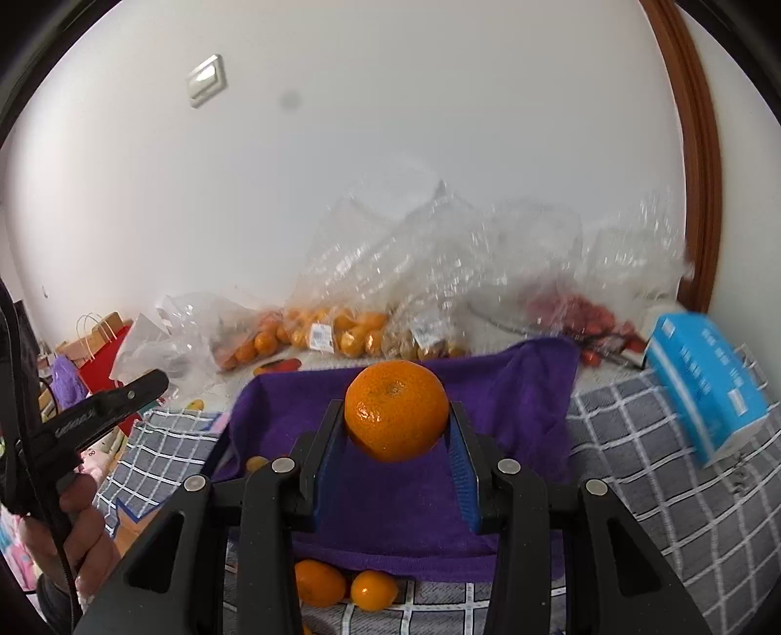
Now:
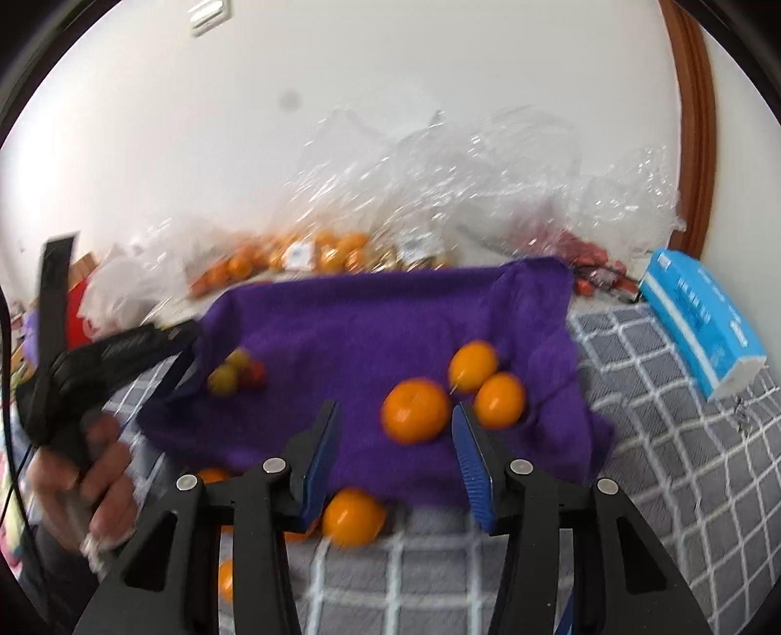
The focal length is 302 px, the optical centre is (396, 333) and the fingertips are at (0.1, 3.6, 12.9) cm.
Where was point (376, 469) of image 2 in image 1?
[391, 558]
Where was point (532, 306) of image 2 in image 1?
[535, 395]
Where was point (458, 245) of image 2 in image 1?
[468, 329]
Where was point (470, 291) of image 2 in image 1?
[480, 377]
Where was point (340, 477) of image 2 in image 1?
[363, 563]
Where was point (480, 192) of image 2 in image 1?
[486, 275]
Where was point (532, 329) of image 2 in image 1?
[534, 419]
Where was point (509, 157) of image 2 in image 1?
[512, 242]
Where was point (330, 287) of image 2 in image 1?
[352, 376]
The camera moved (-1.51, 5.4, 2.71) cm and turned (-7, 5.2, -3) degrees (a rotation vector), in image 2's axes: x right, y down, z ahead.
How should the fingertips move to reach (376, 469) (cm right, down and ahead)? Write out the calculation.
In image 1: (391, 558)
Lens distortion: too large to triangulate
Estimated depth ≈ 14.1 cm
Right of the camera ≈ -1.0 cm
Down from the camera ≈ 6.9 cm
From the fingertips = (right, down, depth) - fingertips = (-1.0, 6.9, 14.1) - (0.1, 3.6, 12.9) = (-1.1, 3.3, 1.2) cm
Between the fingers? no
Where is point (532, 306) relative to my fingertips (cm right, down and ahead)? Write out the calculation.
In image 1: (535, 395)
Lens distortion: too large to triangulate
Estimated depth ≈ 22.9 cm
Right of the camera ≈ 11.1 cm
Down from the camera ≈ -2.2 cm
From the fingertips = (right, down, depth) - fingertips = (11.1, -2.2, 22.9) - (0.1, 3.6, 12.9) = (11.0, -5.8, 10.0) cm
Between the fingers? no
